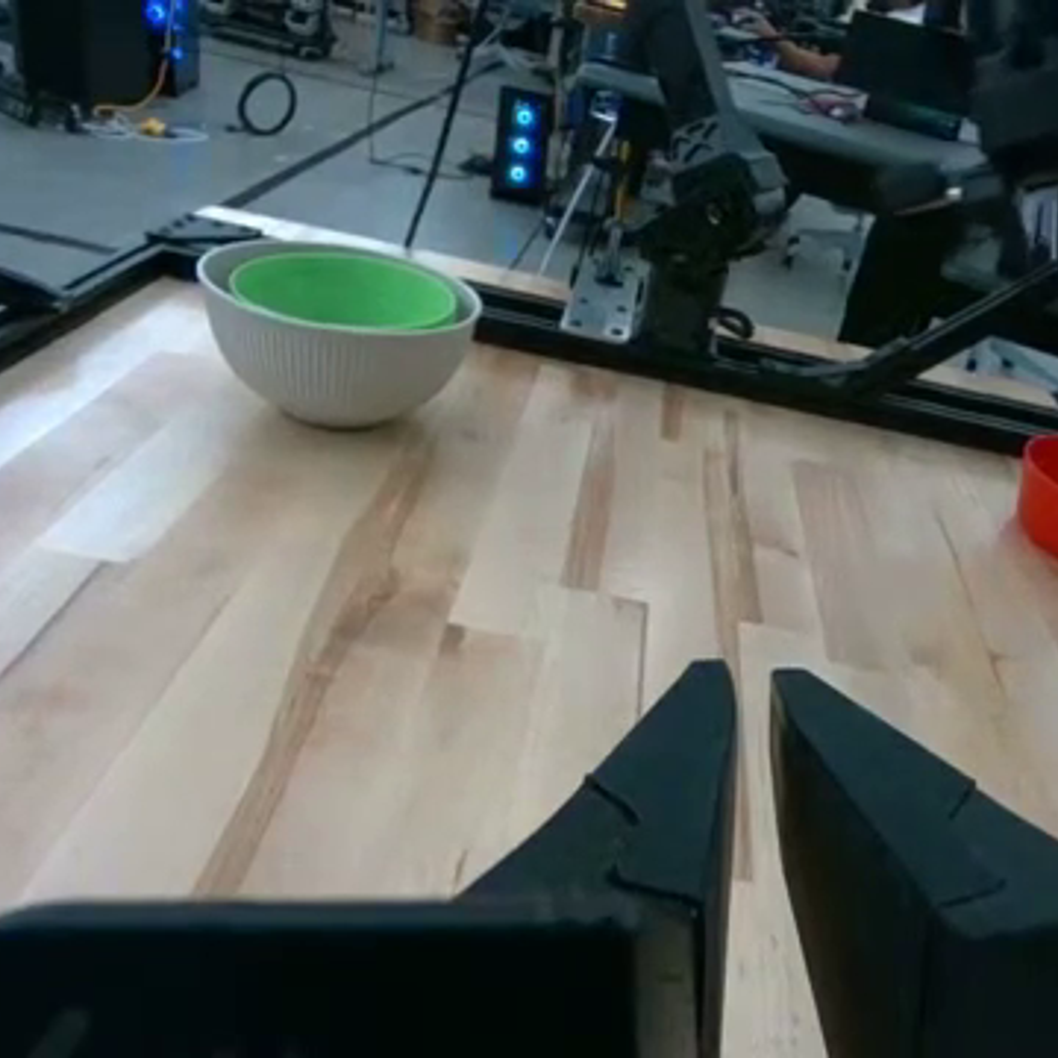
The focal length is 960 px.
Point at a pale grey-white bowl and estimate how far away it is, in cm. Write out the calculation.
Location: (333, 348)
Edges: (204, 303), (457, 367)
Size in the image = sqrt((457 - 204)^2 + (367 - 303)^2) = 261 px
Actual size ≈ 12.9 cm
Depth = focal length * actual size / size in the image = 960 * 12.9 / 261 = 47.4 cm
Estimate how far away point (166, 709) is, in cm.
33.7
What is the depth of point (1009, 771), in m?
0.409
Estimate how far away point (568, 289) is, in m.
0.796
